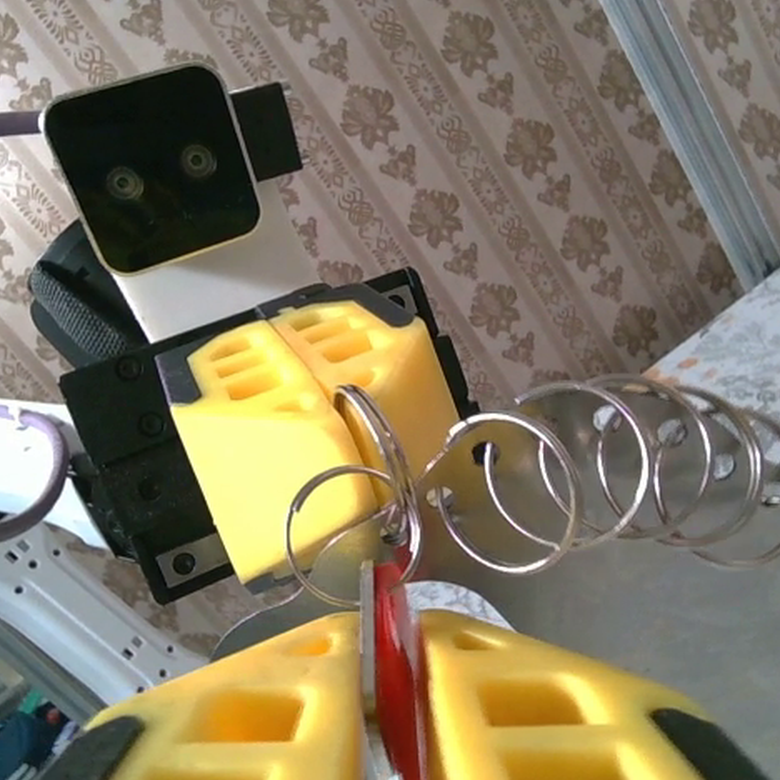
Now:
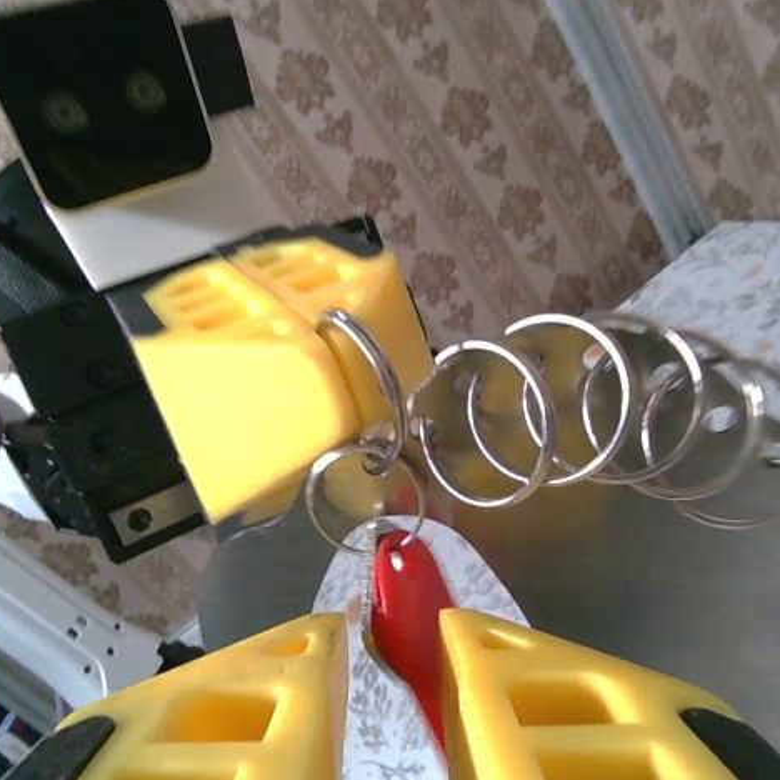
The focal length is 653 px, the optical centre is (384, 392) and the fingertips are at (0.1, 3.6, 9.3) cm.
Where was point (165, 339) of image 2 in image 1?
[200, 407]
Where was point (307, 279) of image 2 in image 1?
[339, 347]
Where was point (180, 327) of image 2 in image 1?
[215, 395]
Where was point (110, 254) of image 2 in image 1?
[165, 309]
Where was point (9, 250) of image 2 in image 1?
[78, 299]
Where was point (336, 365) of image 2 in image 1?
[353, 442]
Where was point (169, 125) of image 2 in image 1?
[219, 193]
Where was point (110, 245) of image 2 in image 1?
[165, 302]
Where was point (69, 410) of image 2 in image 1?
[121, 458]
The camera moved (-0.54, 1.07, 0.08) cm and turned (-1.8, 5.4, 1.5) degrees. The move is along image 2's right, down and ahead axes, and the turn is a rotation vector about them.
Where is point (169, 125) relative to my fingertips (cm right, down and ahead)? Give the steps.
In image 1: (219, 193)
Lens distortion: small
Without the rotation = (219, 193) rotated by (1.8, -5.4, -1.5) degrees = (144, 169)
Shift in y = 169 − 125 = 44 px
Pixels from centre = 169 − 392 = -223 px
Depth = (focal length × move down − pixels from centre × move ahead) ÷ shift = (653 × 1.07 − (-223) × 0.08) ÷ 44 = (698.71 − (-17.84)) ÷ 44 = 716.55 ÷ 44 = 16.3 cm
Right of the camera = (x − centre x) × depth ÷ focal length = (169 − 384) × 16.3 ÷ 653 = -5.4 cm
Down from the camera = (y − centre y) × depth ÷ focal length = (125 − 392) × 16.3 ÷ 653 = -6.7 cm
From the fingertips = (right, down, depth) − fingertips = (-5.4, -6.7, 16.3) − (0.1, 3.6, 9.3) = (-5.5, -10.3, 7.0) cm
Between the fingers? no
